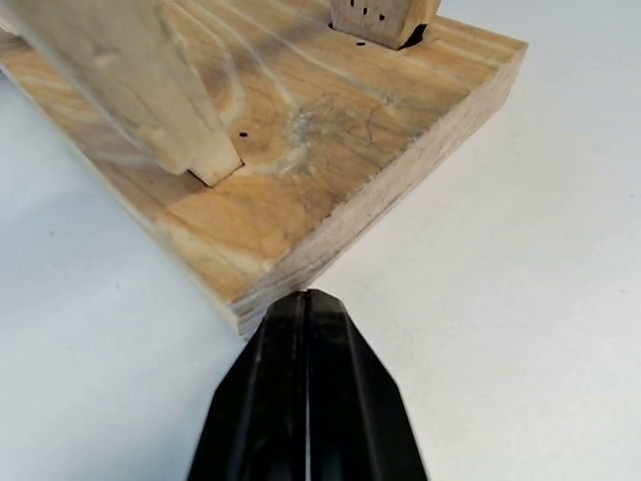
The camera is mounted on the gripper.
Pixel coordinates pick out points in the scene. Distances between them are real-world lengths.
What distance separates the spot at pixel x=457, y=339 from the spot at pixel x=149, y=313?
Roughly 10.4 cm
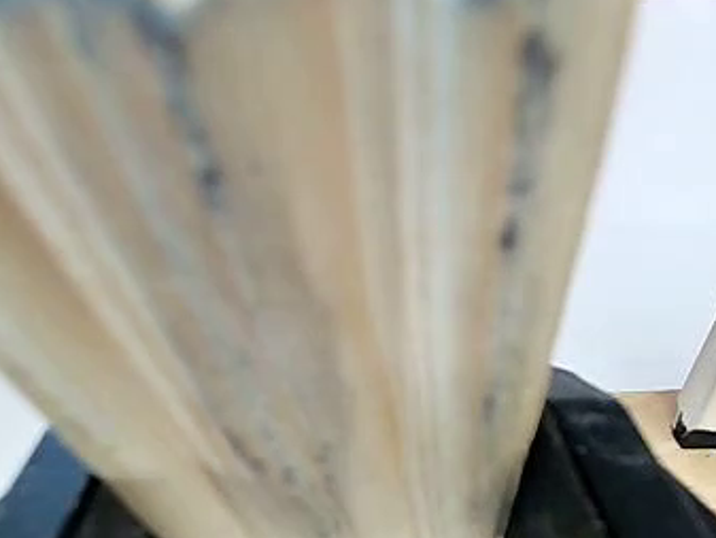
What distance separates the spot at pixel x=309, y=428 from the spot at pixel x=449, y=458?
Roughly 1.6 cm
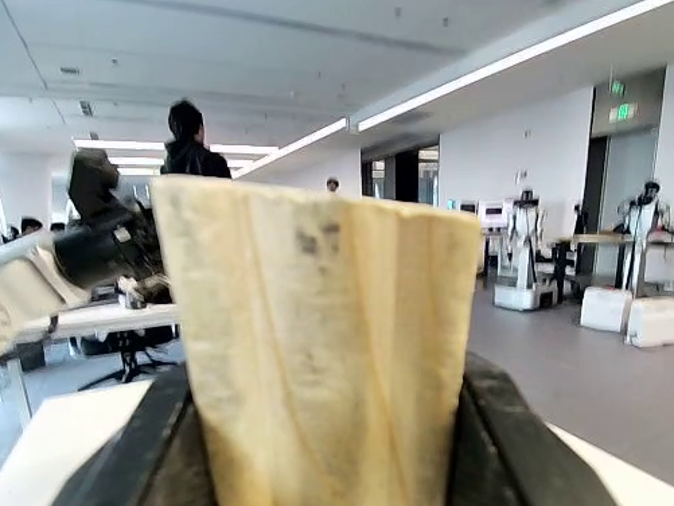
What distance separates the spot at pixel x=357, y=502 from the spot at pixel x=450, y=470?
Roughly 1.7 cm
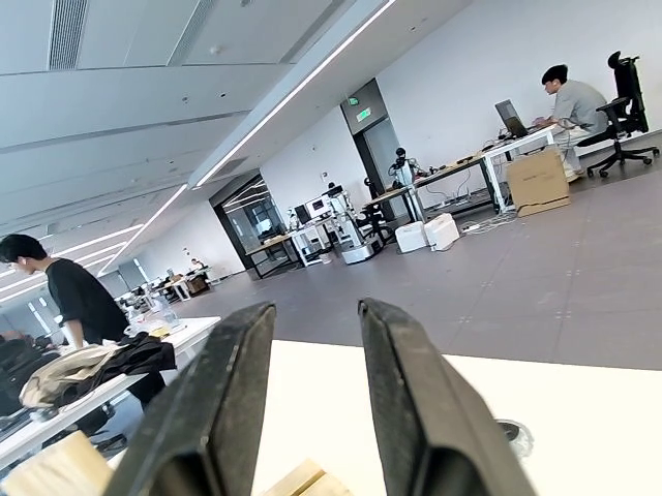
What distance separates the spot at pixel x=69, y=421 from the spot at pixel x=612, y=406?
Roughly 135.6 cm
